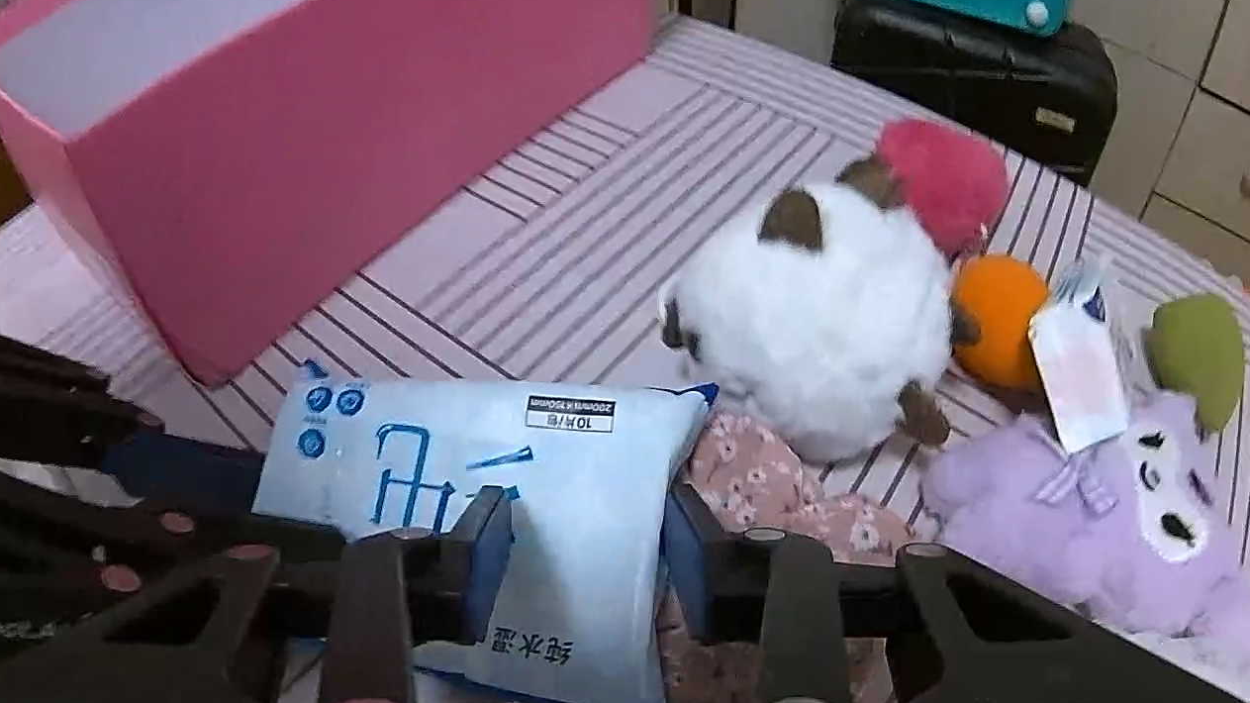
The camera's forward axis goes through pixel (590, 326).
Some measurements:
Along the camera axes (x right, y down, z forward), how far is the orange ball from the camera in each direction? Give signed values in cm. (13.1, -1.3, 20.3)
Please state where the wipes pack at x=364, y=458 is relative to the camera as three numbers (x, y, z) in cm, using axes x right, y down, z forward. (-5.2, 2.9, 17.0)
From the gripper camera's point of view, where exactly is the white plush? Please answer with x, y, z in cm using the axes x right, y down, z forward. (5.8, 0.1, 17.4)
